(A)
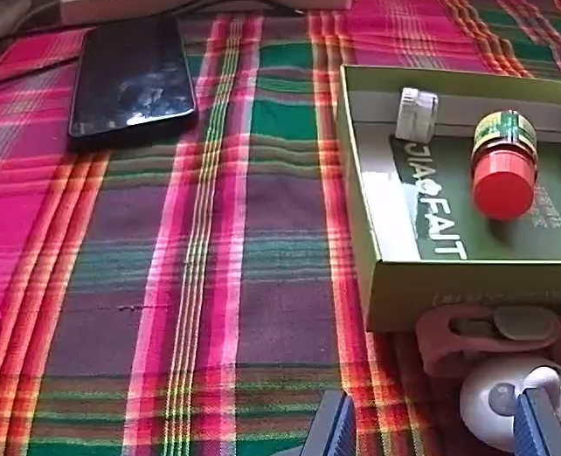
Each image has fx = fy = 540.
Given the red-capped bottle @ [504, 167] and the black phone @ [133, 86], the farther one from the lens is the black phone.
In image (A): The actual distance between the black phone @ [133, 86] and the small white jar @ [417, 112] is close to 17.0 cm.
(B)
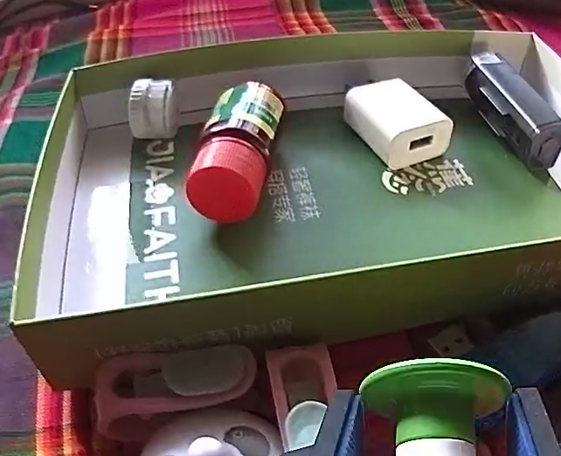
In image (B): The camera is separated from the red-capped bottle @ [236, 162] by 19.0 cm.
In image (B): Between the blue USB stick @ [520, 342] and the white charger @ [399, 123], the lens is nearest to the blue USB stick.
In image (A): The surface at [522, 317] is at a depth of 16.9 cm.
